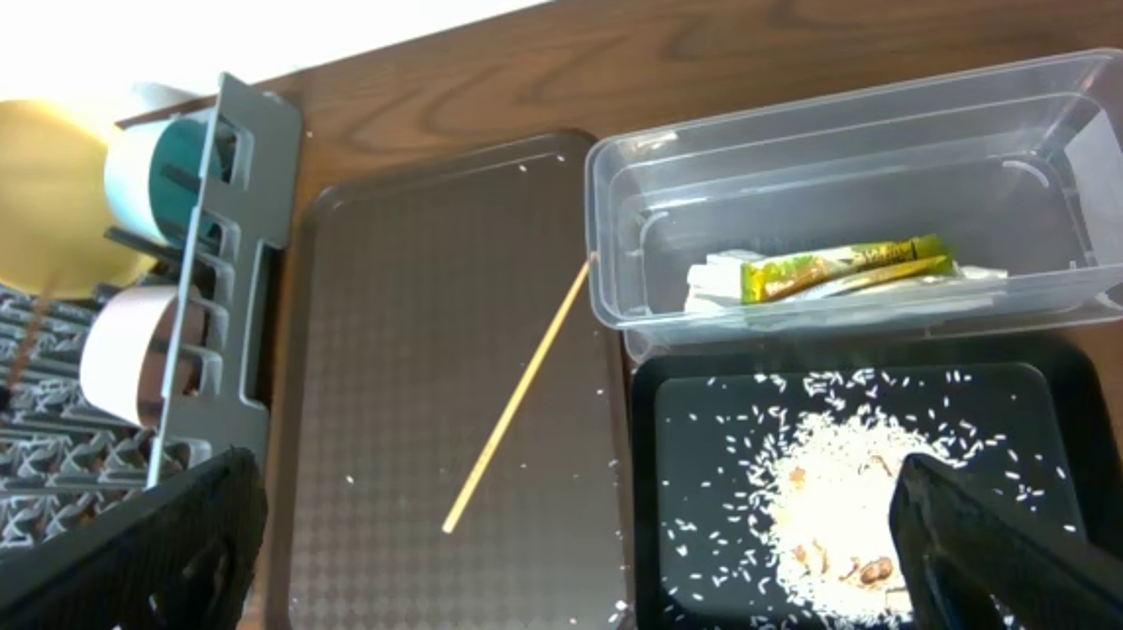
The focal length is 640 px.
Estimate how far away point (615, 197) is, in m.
0.455
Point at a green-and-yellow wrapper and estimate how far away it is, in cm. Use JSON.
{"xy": [778, 277], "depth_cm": 42.7}
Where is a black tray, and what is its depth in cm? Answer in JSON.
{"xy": [1031, 366], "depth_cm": 39.4}
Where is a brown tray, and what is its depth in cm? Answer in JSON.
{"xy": [442, 244], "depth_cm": 56.1}
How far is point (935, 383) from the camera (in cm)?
40.8
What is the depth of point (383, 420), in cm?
52.1
